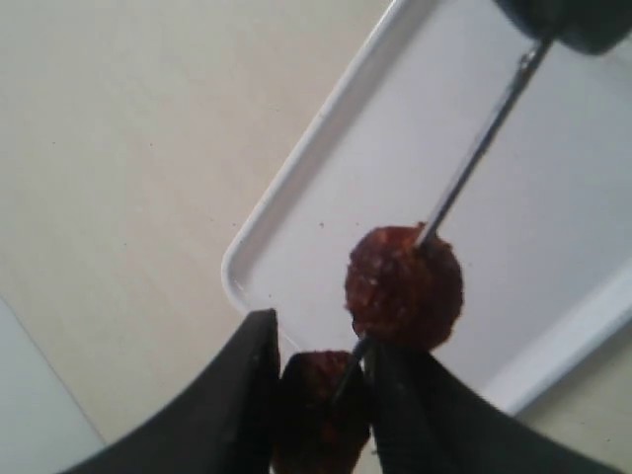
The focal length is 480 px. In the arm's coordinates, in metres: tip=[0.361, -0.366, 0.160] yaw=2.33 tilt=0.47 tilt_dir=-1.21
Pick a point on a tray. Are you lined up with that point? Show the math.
Tray: pixel (538, 226)
Going straight down, the gripper lands at: (321, 344)
Gap right in the image ≈ 0.045 m
Gap up in the image ≈ 0.001 m
Image right, in the arm's axes = (cos(yaw), sin(yaw)) = (cos(2.33), sin(2.33)) = (-0.688, 0.725)
Image up, in the arm's axes = (-sin(yaw), cos(yaw)) = (-0.725, -0.688)
Move = gap right · image right + gap up · image up = 0.045 · (-0.688, 0.725) + 0.001 · (-0.725, -0.688) = (-0.032, 0.032) m
Target = tip + move = (0.361, -0.366) + (-0.032, 0.032) = (0.329, -0.334) m
Distance to move = √((-0.032)² + 0.032²) = 0.045 m
Lined up (within 0.02 m)? 0.045 ≥ 0.02, so no
